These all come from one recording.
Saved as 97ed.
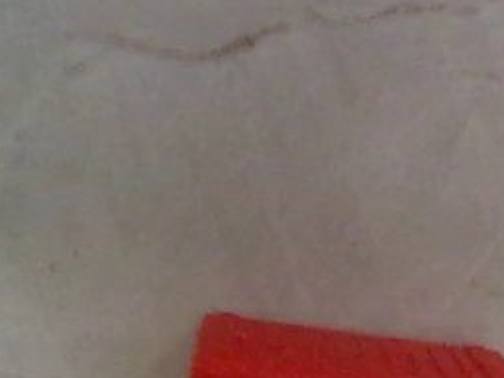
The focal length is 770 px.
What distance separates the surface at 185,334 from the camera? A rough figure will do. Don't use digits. One hundred fourteen millimetres
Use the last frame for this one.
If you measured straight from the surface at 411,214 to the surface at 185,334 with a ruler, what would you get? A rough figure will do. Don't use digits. Thirty-seven millimetres
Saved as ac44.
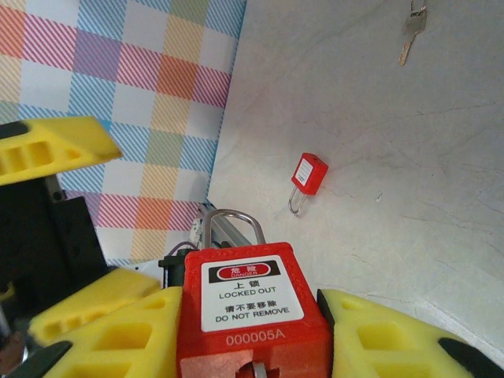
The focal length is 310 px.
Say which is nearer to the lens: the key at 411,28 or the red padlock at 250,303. The red padlock
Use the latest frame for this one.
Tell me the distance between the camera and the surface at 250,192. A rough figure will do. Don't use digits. Five hundred ninety-five millimetres
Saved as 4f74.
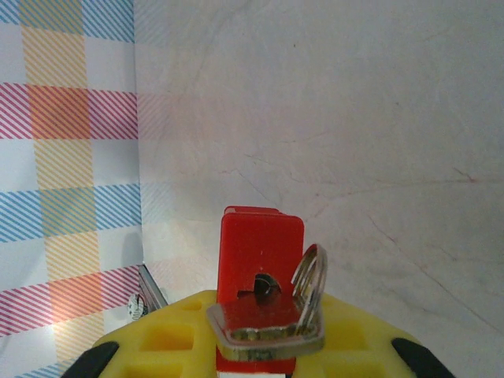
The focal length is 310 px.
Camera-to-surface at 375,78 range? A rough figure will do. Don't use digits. One hundred thirty-four millimetres
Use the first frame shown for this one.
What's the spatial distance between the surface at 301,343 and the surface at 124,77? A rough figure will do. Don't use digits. Forty-four millimetres
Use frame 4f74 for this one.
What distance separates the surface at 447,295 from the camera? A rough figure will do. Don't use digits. One hundred fifteen millimetres
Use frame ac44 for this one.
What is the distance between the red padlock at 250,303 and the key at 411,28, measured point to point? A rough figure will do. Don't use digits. Three hundred forty-three millimetres
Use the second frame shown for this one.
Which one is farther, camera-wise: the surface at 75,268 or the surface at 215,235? The surface at 215,235
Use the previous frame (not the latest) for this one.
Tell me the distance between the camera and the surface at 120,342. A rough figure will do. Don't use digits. Seventy-two millimetres
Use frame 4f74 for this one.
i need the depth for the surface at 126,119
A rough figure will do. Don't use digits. Five hundred eighty-one millimetres
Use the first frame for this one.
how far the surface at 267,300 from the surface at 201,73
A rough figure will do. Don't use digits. Thirty-four millimetres
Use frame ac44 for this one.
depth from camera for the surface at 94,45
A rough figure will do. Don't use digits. Six hundred fifty-three millimetres
